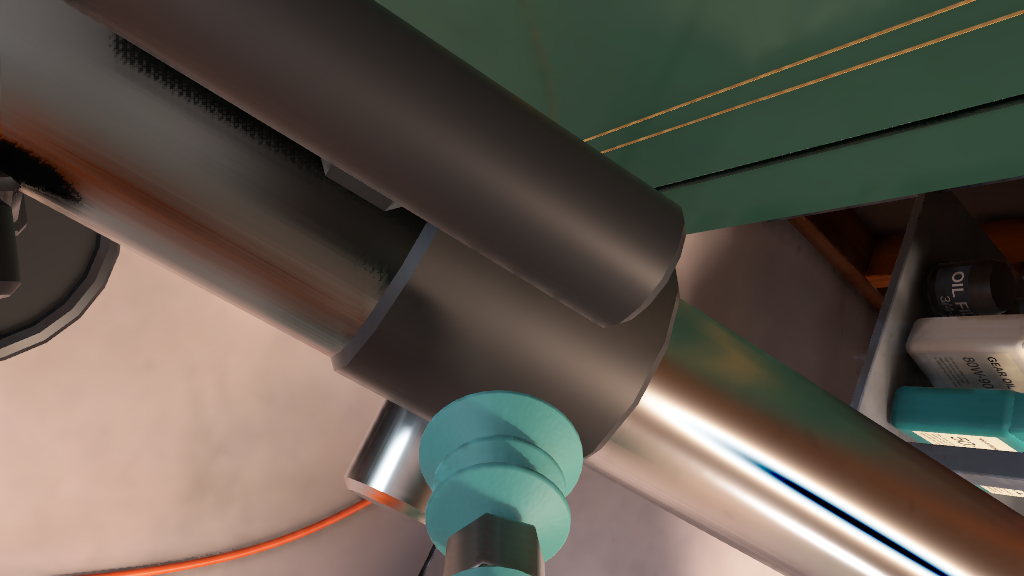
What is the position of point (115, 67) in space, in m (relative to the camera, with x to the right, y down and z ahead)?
(-0.060, -0.033, 0.121)

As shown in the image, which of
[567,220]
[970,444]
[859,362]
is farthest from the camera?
[859,362]

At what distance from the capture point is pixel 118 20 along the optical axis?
0.322 ft

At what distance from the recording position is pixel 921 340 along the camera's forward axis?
1.018 metres

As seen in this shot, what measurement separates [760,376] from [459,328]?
66 millimetres

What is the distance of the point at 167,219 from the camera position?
130mm

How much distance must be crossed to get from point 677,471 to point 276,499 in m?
0.804

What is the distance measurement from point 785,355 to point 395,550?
2.472 ft

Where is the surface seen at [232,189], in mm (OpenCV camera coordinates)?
(-44, -16, 128)

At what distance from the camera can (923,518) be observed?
0.561 ft

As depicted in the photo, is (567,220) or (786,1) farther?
(786,1)

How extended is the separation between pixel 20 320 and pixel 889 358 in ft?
3.139

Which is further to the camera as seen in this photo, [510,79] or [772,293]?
[772,293]

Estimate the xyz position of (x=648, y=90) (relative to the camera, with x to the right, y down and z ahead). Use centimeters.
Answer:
(8.5, -12.4, 50.3)

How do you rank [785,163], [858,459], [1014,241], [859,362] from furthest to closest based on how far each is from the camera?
1. [859,362]
2. [1014,241]
3. [785,163]
4. [858,459]

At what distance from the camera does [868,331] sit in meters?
1.493

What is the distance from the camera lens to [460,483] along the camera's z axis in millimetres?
106

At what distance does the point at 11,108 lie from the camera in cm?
12.1

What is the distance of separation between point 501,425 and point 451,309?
0.028 metres

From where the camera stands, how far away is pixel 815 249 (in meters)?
1.425

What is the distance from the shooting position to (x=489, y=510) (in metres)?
0.106

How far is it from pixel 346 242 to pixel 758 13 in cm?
34.6
